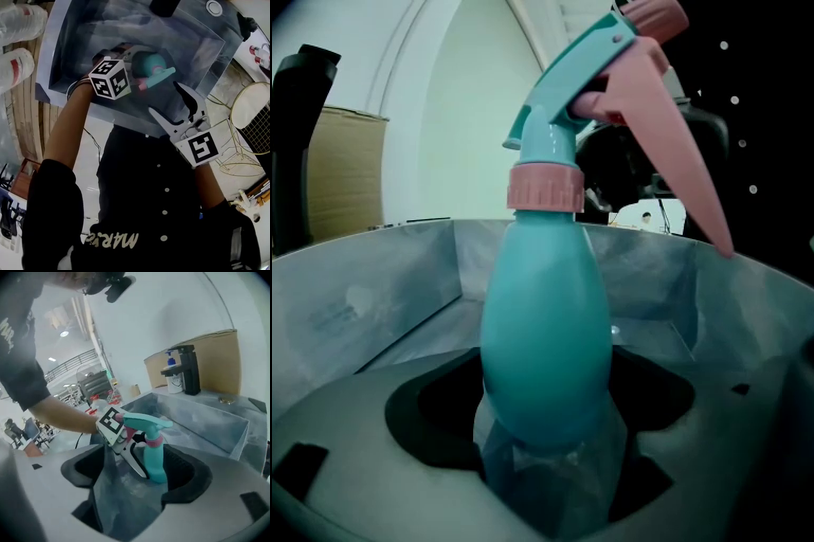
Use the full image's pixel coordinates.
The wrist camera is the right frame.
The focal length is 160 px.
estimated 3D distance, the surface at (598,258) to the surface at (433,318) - 250 millimeters
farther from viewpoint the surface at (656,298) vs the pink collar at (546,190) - the surface at (656,298)
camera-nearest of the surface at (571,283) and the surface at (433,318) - the surface at (571,283)
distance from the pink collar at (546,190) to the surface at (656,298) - 226 millimeters
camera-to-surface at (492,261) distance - 235 millimeters
